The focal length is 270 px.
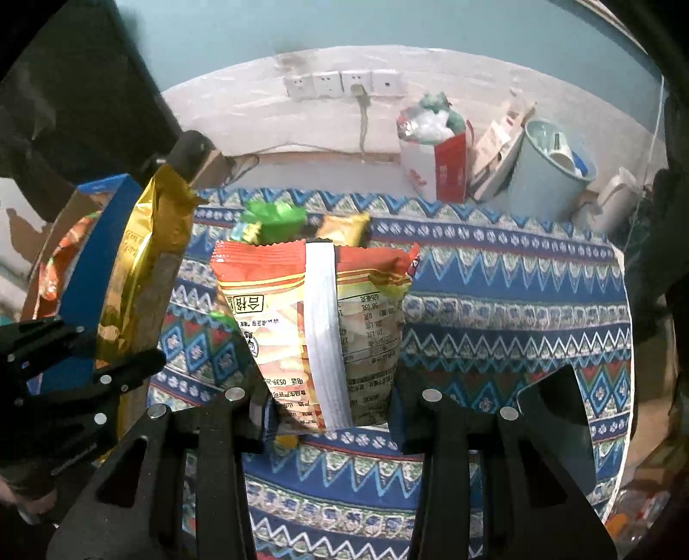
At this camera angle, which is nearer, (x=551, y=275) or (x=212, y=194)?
(x=551, y=275)

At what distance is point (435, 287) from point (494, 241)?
0.08 m

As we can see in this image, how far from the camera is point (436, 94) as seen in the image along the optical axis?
0.57 metres

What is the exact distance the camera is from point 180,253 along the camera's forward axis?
0.466 ft

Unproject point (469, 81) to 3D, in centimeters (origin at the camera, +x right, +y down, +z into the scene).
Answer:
(36.4, -53.0, 49.6)

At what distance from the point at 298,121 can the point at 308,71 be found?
19.7 centimetres

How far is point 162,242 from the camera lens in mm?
128

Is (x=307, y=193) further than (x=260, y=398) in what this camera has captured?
Yes

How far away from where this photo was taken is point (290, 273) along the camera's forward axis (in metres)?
0.09

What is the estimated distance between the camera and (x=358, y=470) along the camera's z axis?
0.18 metres

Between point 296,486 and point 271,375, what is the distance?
0.18 metres

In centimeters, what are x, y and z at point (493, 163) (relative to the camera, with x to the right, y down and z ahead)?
(44.1, -32.1, 58.9)

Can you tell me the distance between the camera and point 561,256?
8.45 inches

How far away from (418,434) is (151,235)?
0.502ft

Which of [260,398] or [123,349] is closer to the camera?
[260,398]

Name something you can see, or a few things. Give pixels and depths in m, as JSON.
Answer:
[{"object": "patterned cloth", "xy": [495, 276], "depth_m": 0.231}, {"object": "orange snack bag", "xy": [276, 328], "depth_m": 0.080}]

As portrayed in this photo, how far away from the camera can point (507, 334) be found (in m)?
0.21

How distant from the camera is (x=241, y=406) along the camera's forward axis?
0.07 metres
